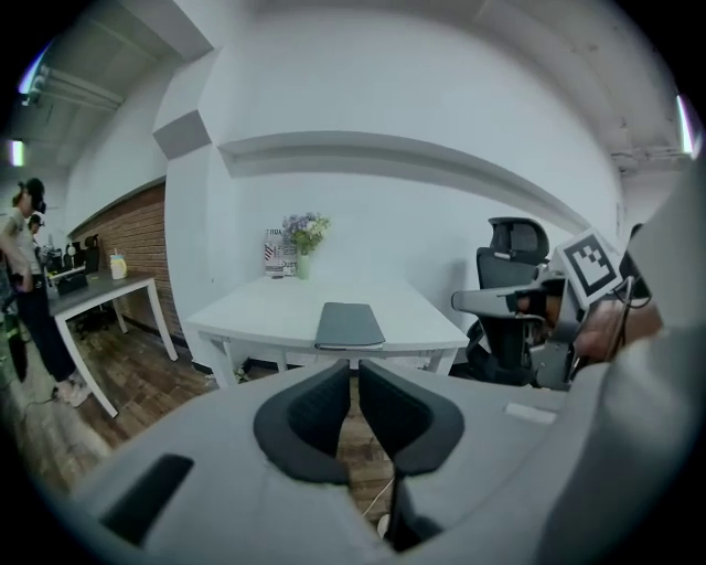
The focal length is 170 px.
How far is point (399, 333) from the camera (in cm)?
41.2
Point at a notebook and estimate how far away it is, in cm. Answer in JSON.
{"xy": [346, 327], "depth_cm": 41.1}
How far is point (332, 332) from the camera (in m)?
0.383
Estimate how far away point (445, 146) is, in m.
0.629
